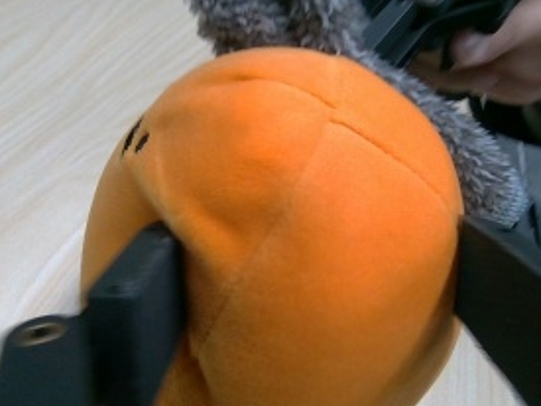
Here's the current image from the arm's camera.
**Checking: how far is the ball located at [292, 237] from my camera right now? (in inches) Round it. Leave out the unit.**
3

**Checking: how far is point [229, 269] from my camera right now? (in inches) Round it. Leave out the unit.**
3

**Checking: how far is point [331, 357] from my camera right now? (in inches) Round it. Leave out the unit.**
3

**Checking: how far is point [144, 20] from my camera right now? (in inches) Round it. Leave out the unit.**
15

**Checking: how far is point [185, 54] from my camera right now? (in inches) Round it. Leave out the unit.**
14

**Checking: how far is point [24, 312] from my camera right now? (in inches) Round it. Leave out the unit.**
7

